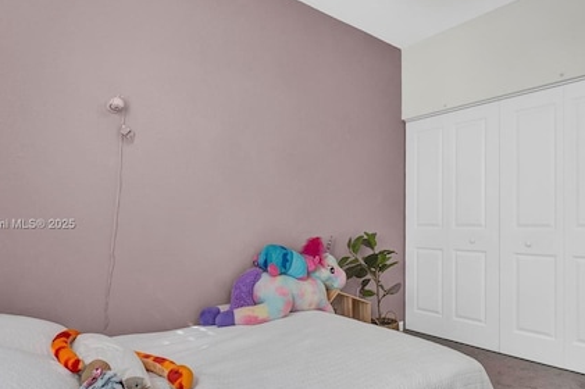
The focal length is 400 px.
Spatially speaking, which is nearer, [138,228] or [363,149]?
[138,228]

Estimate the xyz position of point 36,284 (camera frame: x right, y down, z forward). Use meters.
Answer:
(-1.20, 0.44, 2.03)

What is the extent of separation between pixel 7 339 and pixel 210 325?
1014 millimetres

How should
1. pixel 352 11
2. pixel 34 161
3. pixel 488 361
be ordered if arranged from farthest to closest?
pixel 352 11
pixel 488 361
pixel 34 161

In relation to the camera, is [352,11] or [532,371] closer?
[532,371]

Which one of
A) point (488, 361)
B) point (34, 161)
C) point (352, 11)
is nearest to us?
point (34, 161)

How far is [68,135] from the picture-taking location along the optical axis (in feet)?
7.09

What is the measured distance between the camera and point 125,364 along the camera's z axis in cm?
135

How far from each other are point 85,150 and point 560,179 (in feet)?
9.50

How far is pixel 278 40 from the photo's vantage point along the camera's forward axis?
292cm

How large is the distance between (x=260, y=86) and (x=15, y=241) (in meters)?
1.63

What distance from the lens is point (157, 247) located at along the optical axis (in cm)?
236

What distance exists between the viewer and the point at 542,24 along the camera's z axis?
105 inches

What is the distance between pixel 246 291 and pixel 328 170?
1190mm

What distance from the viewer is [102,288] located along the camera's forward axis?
219cm

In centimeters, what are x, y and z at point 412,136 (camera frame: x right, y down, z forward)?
(113, -53, 364)

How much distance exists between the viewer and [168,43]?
8.13 ft

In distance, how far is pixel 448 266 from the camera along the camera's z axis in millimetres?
3234

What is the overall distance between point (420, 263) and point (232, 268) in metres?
1.78

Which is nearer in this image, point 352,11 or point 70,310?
point 70,310

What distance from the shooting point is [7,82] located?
2041mm

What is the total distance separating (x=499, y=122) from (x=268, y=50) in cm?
179

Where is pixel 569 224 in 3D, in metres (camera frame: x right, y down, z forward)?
(1.87, 0.20, 2.46)
